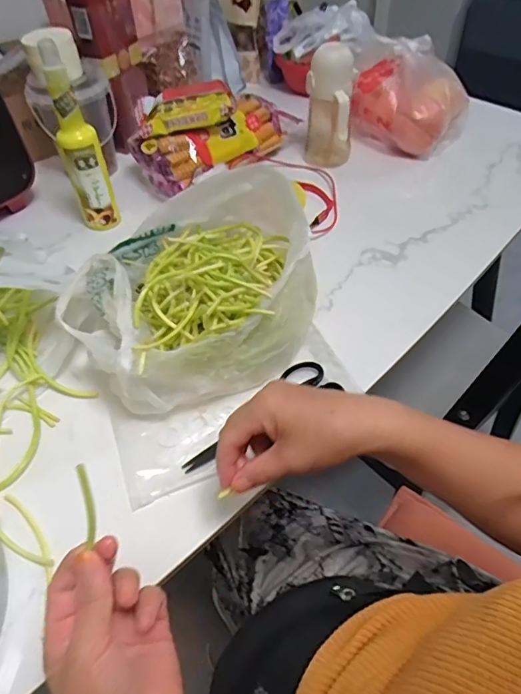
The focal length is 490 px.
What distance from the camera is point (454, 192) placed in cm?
83.8

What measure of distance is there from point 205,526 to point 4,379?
0.284 m

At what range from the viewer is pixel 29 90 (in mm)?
719

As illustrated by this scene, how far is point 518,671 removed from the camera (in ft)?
0.710

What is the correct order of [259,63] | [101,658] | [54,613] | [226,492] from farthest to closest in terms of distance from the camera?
[259,63] → [226,492] → [54,613] → [101,658]

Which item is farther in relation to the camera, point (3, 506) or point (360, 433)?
point (3, 506)

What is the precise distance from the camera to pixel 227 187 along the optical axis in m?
0.560

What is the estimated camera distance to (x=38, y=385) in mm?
531

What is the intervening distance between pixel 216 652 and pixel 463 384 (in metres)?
0.728

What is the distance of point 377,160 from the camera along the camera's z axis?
0.861 metres

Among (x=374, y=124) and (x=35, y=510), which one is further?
(x=374, y=124)

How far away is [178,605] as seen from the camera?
1.023 m

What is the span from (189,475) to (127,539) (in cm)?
7.6

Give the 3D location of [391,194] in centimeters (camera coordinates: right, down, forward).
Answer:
(23.7, -27.6, 89.2)

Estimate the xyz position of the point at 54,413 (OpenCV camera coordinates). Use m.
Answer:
(-0.215, 0.070, 0.513)

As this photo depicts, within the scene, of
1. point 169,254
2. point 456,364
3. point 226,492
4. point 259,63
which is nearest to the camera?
point 226,492

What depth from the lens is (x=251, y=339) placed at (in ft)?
1.691

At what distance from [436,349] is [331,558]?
0.510m

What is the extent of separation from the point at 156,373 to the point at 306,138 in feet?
1.888

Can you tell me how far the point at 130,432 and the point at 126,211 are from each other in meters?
0.431

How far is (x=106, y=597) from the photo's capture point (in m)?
0.289

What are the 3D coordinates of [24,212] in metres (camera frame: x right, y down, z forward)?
(-0.371, -0.211, 0.774)

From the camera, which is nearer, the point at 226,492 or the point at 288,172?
the point at 226,492
